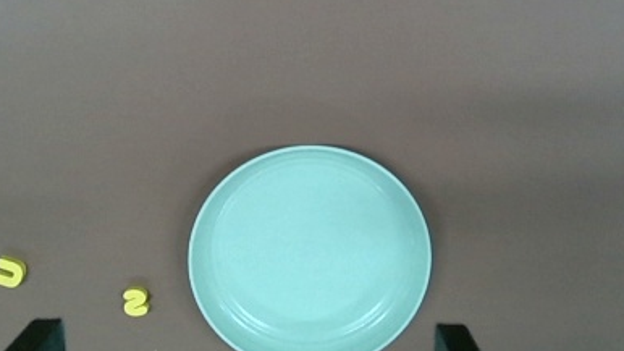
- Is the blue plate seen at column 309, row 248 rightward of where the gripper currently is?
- yep
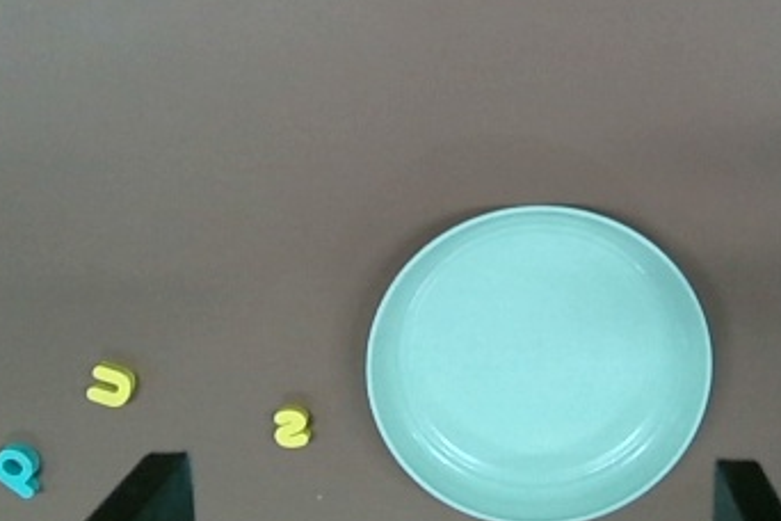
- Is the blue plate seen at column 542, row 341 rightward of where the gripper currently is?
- yep
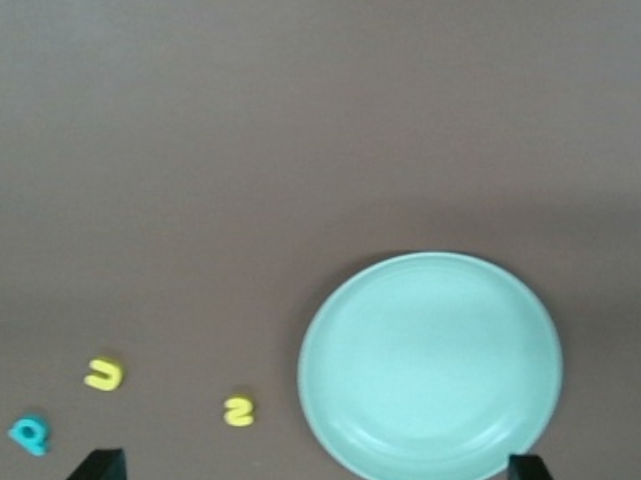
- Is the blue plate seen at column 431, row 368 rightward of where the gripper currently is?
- yep
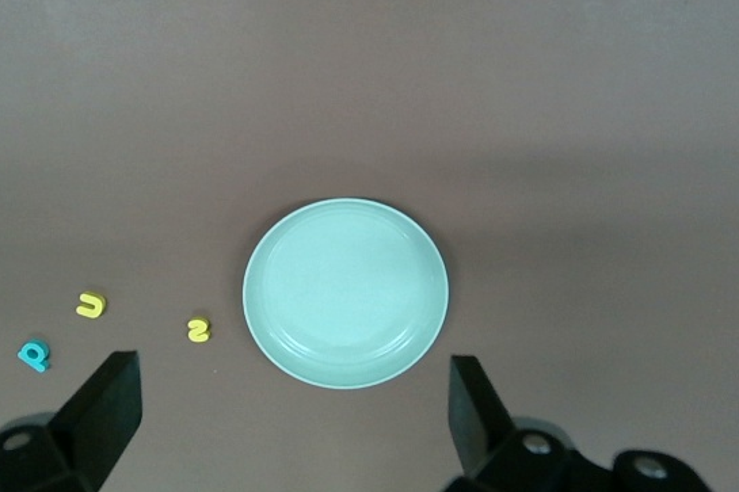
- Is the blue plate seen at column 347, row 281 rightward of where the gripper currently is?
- yep
